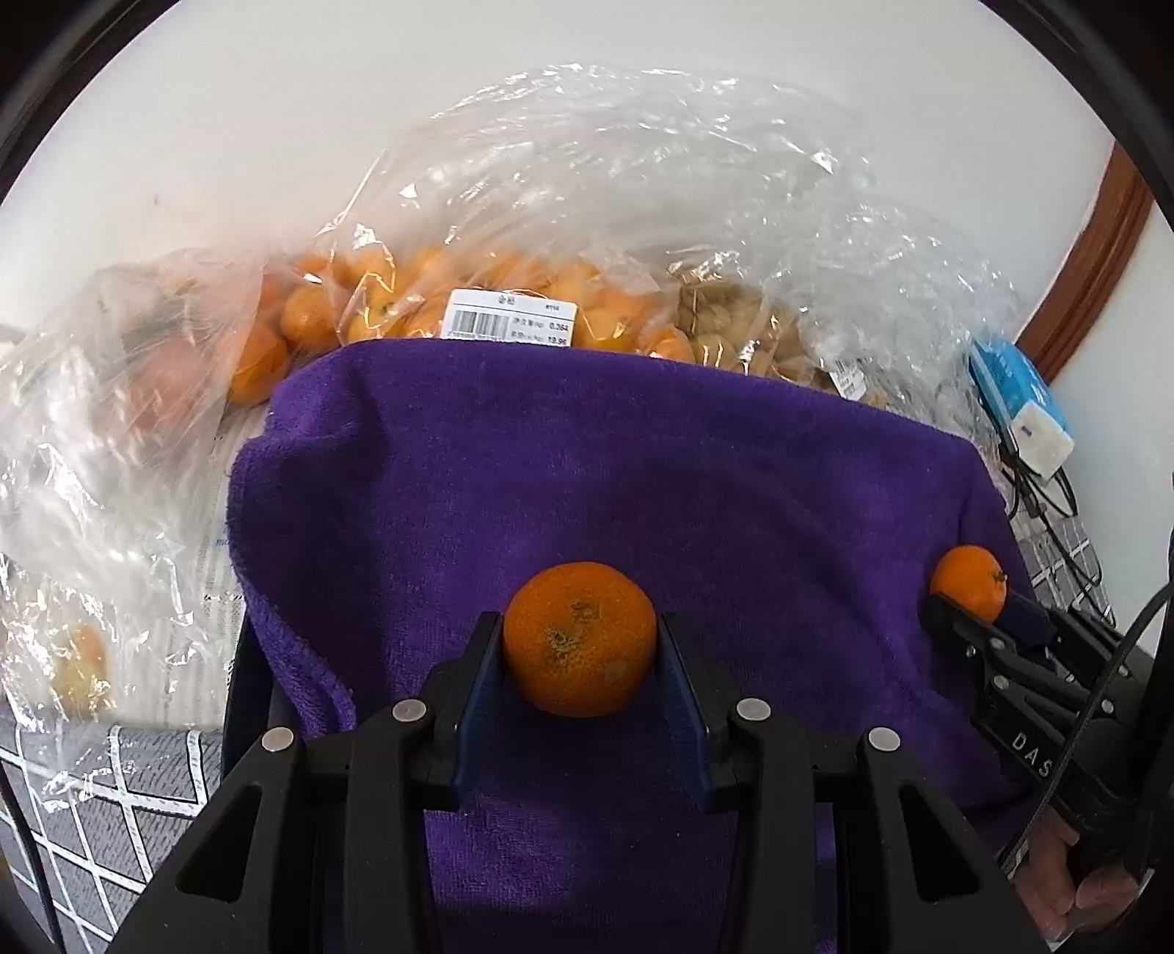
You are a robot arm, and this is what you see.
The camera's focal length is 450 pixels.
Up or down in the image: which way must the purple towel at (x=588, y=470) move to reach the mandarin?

Down.

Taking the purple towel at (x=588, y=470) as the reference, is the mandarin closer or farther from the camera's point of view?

Closer.

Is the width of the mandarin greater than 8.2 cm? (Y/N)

N.

